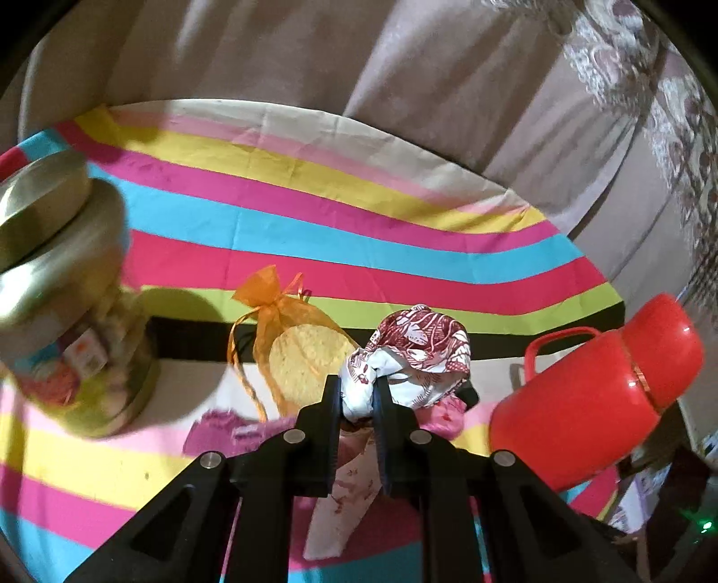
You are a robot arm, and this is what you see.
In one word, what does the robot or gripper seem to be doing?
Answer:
Grasping
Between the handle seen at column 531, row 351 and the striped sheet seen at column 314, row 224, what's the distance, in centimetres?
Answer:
32.9 cm
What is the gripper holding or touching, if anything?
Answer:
The gripper is holding a white and dark red patterned cloth between its jaws.
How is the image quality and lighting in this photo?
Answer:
The scene is lit well enough to see the objects clearly, with some shadows and slight softness in the image.
